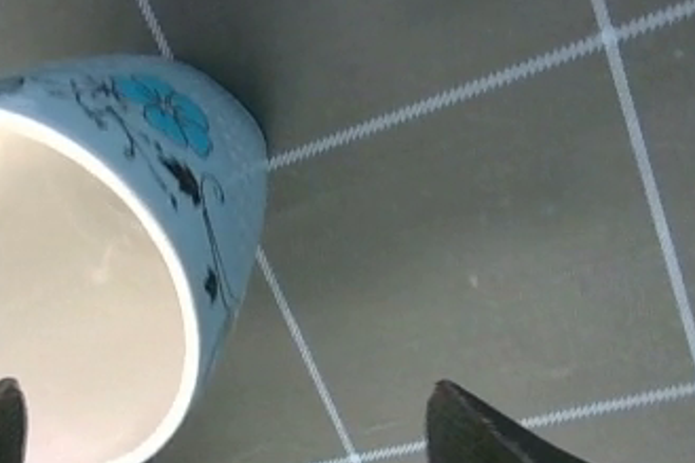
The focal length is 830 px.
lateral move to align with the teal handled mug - Left 0.049 metres
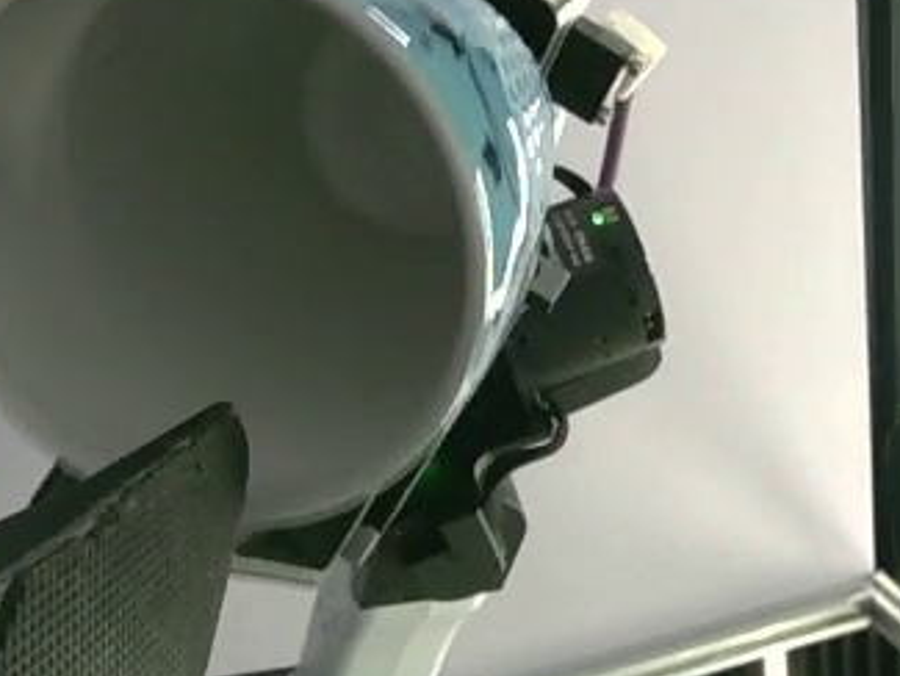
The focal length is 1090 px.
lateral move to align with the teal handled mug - Left 0.058 metres
